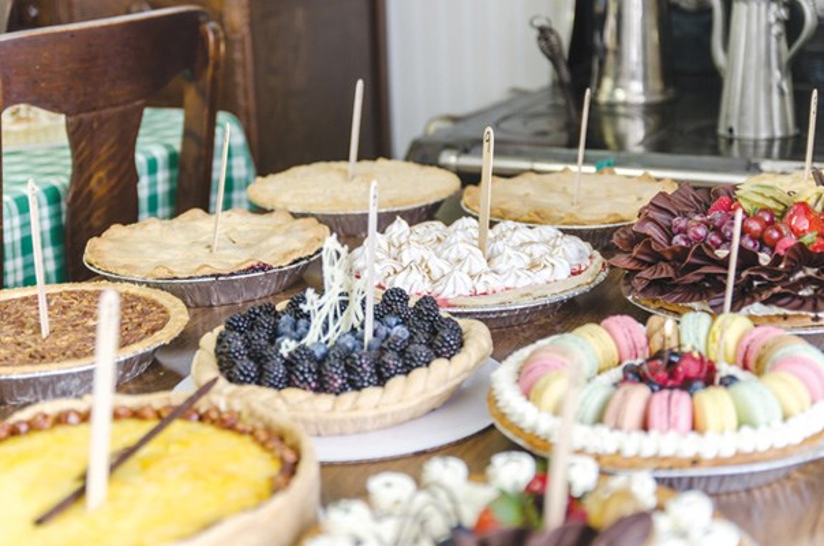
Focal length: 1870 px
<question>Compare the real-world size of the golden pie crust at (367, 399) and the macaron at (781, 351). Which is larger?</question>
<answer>The golden pie crust</answer>
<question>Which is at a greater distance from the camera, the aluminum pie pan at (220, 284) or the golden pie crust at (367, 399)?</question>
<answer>The aluminum pie pan</answer>
